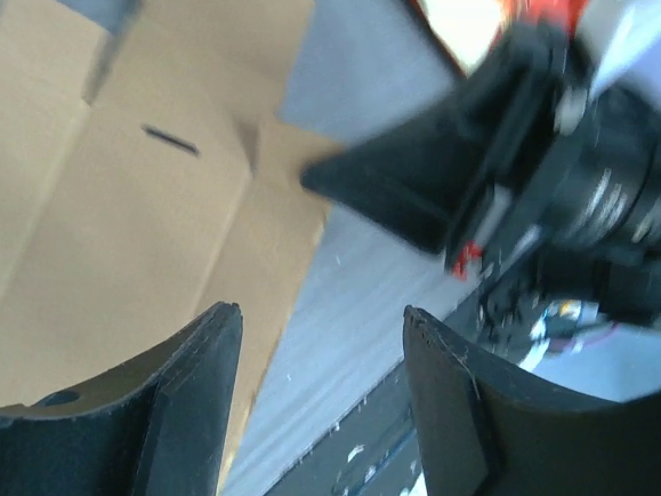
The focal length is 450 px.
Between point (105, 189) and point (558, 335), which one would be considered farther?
point (558, 335)

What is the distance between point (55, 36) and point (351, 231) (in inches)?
8.58

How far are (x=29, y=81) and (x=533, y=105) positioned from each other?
242mm

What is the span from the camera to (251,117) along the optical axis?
296mm

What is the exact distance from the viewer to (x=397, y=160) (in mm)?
209

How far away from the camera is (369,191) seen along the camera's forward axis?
0.729 ft

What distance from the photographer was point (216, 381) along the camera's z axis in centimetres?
11.5

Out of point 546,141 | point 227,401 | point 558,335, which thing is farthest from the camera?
point 558,335

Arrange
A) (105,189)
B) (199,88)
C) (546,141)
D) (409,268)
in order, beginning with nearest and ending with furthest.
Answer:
1. (546,141)
2. (105,189)
3. (199,88)
4. (409,268)

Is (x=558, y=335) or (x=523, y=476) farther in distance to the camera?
(x=558, y=335)

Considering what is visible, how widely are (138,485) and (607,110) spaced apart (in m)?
0.205

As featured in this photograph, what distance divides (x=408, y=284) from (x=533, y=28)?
0.238 m

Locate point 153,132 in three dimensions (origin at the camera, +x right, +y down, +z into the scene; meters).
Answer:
(-0.105, -0.068, 0.266)

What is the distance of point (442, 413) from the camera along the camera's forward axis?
0.322ft

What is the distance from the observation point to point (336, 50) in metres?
0.331

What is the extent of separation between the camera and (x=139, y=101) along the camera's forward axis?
0.856 feet

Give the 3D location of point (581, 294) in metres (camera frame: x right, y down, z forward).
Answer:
(0.235, 0.043, 0.415)

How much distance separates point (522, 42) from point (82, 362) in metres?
0.265

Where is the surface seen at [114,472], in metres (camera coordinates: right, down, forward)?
(-0.030, 0.031, 0.060)

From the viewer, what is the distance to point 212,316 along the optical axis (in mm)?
129

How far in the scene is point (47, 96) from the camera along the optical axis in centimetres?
23.6

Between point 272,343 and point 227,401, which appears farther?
point 272,343

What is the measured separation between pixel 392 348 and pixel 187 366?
298 mm
